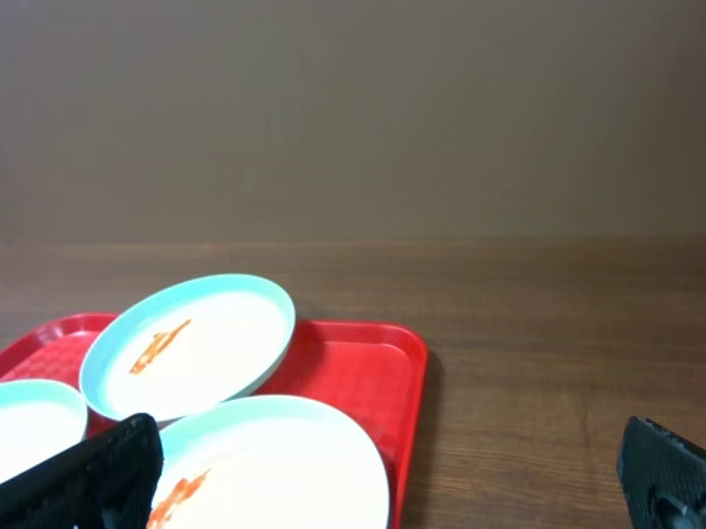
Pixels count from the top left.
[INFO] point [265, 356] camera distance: 0.418 metres
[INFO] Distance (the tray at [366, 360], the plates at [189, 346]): 0.166 metres
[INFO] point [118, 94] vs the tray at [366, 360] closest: The tray at [366, 360]
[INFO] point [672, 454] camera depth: 0.074 metres
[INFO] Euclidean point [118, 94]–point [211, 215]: 0.186 metres
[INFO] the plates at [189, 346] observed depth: 0.449 metres
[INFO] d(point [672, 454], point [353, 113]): 0.535 metres
